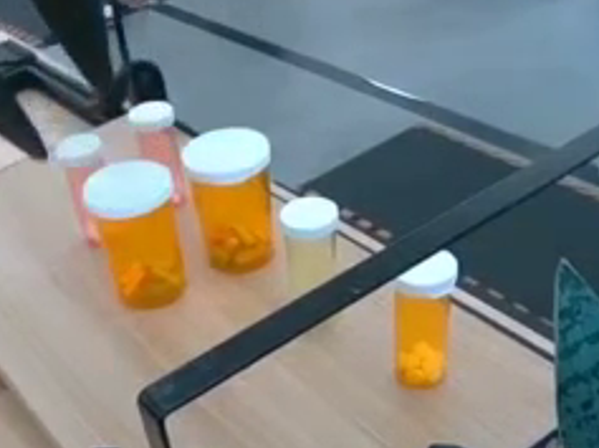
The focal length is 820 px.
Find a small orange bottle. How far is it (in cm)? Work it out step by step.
Position in the image: (130, 186)
Edge pixels: (123, 162), (144, 307)
Apparent size = sqrt((144 - 123)^2 + (307 - 162)^2) = 147 px
Physical size: about 7.5 cm
Depth = focal length * physical size / apparent size = 820 * 7.5 / 147 = 41.8 cm
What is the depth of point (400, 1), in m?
3.06
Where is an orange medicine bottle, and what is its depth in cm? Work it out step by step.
Position in the image: (226, 153)
Edge pixels: (225, 130), (231, 271)
Apparent size = sqrt((231 - 225)^2 + (271 - 130)^2) = 141 px
Physical size: about 7.5 cm
Depth = focal length * physical size / apparent size = 820 * 7.5 / 141 = 43.6 cm
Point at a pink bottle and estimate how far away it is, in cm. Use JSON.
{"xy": [152, 120], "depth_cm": 47.8}
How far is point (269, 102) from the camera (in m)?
2.62
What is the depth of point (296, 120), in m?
2.50
